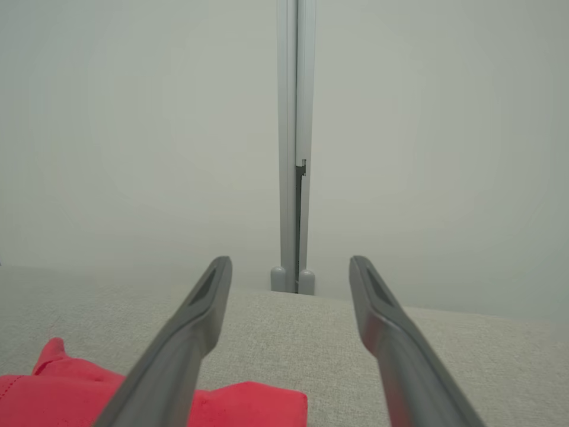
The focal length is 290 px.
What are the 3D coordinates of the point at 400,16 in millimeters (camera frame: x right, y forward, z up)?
(199, 520, 336)

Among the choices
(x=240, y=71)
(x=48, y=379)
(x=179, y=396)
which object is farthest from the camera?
(x=240, y=71)

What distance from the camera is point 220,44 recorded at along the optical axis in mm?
595

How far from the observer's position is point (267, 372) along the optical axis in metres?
0.246

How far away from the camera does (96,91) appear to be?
67.5 centimetres

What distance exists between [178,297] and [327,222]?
14.75 inches

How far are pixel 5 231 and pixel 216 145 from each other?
2.507ft

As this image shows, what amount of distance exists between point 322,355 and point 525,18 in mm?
613

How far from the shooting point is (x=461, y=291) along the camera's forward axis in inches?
24.81

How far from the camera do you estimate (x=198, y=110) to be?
64.1cm

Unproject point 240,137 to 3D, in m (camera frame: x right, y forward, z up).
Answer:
(-0.094, 0.639, 0.161)

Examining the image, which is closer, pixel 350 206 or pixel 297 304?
pixel 297 304

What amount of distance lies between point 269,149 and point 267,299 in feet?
1.165

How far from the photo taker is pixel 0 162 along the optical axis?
31.20 inches

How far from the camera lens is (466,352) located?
11.04 inches

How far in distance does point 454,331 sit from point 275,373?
0.212m

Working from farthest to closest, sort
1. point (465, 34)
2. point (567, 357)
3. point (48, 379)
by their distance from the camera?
point (465, 34)
point (567, 357)
point (48, 379)

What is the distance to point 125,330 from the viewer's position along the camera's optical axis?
0.988 ft

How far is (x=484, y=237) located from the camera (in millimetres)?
587

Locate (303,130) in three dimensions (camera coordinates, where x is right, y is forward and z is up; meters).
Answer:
(0.038, 0.609, 0.168)

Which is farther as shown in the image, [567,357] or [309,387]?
[567,357]

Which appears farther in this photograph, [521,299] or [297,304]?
[521,299]

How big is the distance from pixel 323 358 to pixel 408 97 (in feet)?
1.604
